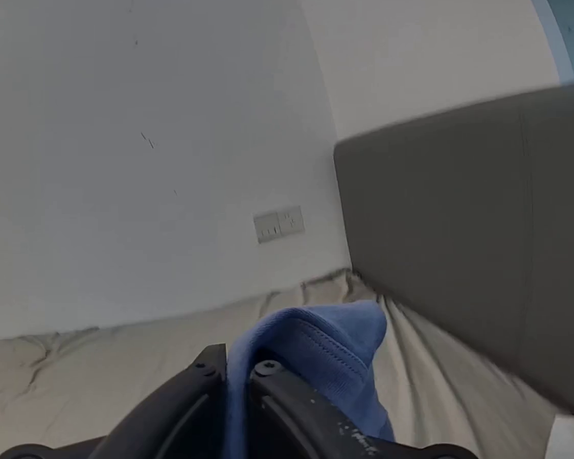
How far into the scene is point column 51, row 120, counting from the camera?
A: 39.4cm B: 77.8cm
B
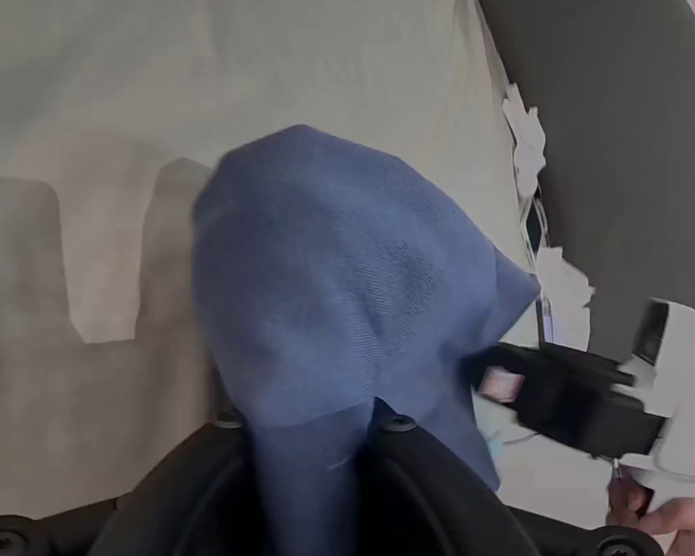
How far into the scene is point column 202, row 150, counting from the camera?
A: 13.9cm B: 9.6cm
A
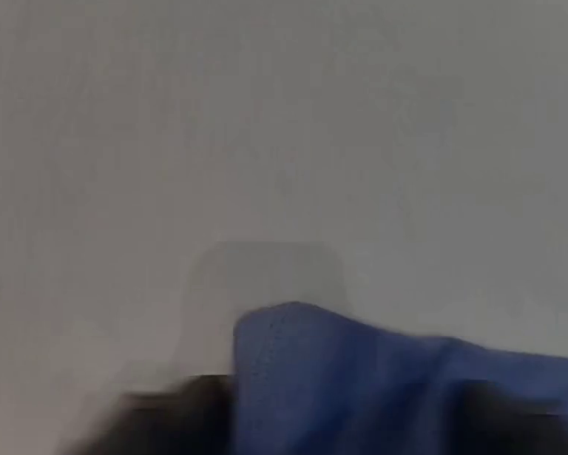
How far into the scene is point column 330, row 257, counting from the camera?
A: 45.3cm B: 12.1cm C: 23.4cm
B
